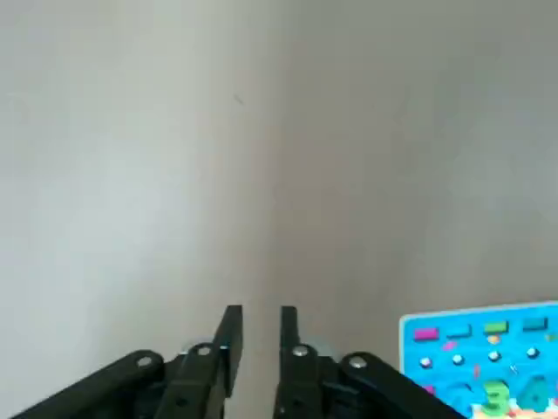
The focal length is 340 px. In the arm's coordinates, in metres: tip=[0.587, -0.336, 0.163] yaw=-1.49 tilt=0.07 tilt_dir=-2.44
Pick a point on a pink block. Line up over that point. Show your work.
Pink block: at (431, 333)
Where the gripper would land: (267, 237)
Offset right in the picture ≈ 0.159 m
Offset up in the picture ≈ -0.099 m
Picture right, in the arm's axes = (cos(yaw), sin(yaw)) = (cos(-1.49), sin(-1.49)) = (0.081, -0.997)
Picture up, in the arm's axes = (-sin(yaw), cos(yaw)) = (0.997, 0.081)
Move = offset right × picture right + offset up × picture up = 0.159 × (0.081, -0.997) + (-0.099) × (0.997, 0.081) = (-0.086, -0.167) m
New position = tip + move = (0.587, -0.336) + (-0.086, -0.167) = (0.501, -0.503) m
Distance to move = √((-0.086)² + (-0.167)²) = 0.188 m
Lined up before moving (within 0.02 m)? 0.188 ≥ 0.02, so no
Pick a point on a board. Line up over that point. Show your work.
Board: at (486, 360)
Where the gripper would land: (267, 237)
Offset right in the picture ≈ 0.217 m
Offset up in the picture ≈ -0.129 m
Picture right, in the arm's axes = (cos(yaw), sin(yaw)) = (cos(-1.49), sin(-1.49)) = (0.081, -0.997)
Picture up, in the arm's axes = (-sin(yaw), cos(yaw)) = (0.997, 0.081)
Move = offset right × picture right + offset up × picture up = 0.217 × (0.081, -0.997) + (-0.129) × (0.997, 0.081) = (-0.111, -0.227) m
New position = tip + move = (0.587, -0.336) + (-0.111, -0.227) = (0.476, -0.563) m
Distance to move = √((-0.111)² + (-0.227)²) = 0.253 m
Lined up before moving (within 0.02 m)? 0.253 ≥ 0.02, so no
